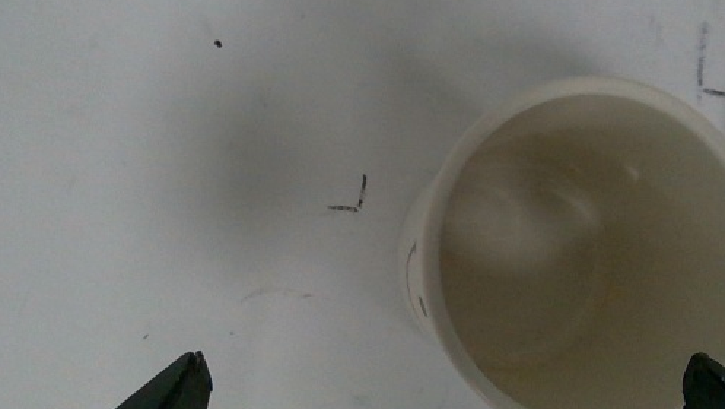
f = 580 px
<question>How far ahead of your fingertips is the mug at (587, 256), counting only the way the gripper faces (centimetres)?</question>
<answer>11.9 centimetres</answer>
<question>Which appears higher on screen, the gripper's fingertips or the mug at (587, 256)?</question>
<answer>the mug at (587, 256)</answer>
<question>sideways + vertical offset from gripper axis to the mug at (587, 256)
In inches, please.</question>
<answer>right: 2.9 inches, down: 2.1 inches</answer>
